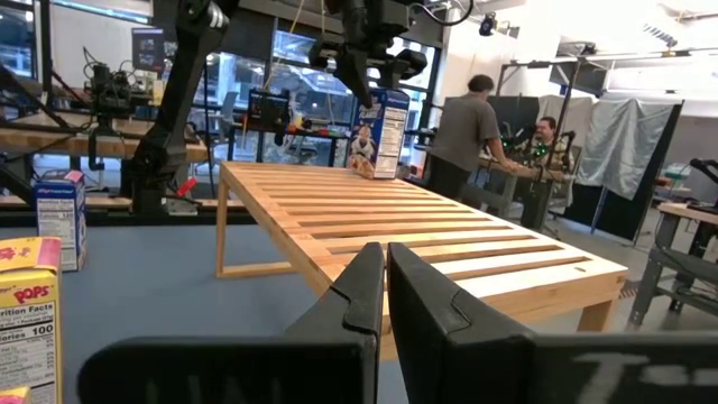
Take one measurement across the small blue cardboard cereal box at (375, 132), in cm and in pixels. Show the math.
Actual span ≈ 7.6 cm
Edge pixels: (353, 128), (402, 138)
Span in the image = √((402 - 353)² + (138 - 128)²) = 50 px
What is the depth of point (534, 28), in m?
4.122
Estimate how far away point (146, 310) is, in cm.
42.1
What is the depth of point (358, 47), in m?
0.508
